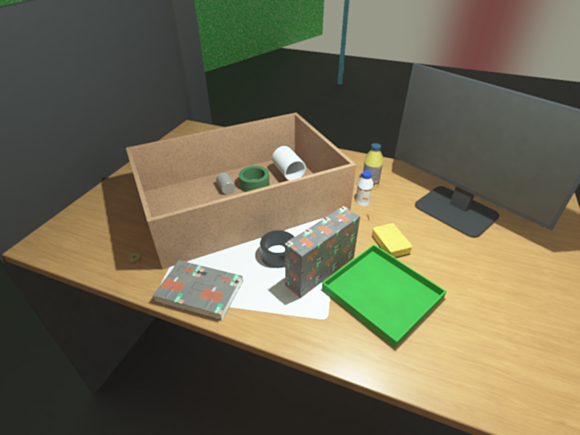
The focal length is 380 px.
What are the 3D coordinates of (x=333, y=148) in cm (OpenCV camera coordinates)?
(13.6, -21.6, 119.1)

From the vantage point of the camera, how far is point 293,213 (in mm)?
1116

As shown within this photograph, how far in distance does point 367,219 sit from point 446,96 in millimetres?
417

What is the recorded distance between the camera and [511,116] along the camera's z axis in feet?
3.158

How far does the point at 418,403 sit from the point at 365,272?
0.347 m

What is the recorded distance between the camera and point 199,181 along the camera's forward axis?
134.1cm

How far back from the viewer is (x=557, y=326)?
0.882m

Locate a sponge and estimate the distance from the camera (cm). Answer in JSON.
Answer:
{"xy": [391, 241], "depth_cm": 105.7}

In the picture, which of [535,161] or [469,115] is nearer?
[535,161]

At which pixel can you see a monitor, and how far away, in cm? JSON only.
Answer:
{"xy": [489, 150], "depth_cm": 104.4}

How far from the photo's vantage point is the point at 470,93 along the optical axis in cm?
101.5

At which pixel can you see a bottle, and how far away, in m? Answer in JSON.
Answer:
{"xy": [364, 189], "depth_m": 1.194}

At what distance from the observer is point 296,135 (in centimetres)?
141.5

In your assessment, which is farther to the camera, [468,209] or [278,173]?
[278,173]

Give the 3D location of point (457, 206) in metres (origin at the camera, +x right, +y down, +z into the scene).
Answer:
(0.537, -0.034, 1.211)

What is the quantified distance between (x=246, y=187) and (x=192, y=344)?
901mm

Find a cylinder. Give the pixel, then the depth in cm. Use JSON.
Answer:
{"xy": [225, 183], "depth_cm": 125.1}

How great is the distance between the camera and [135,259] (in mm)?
1036

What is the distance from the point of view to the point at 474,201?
4.055 ft

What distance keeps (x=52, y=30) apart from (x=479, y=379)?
1.387m

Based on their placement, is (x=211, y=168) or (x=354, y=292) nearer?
(x=354, y=292)
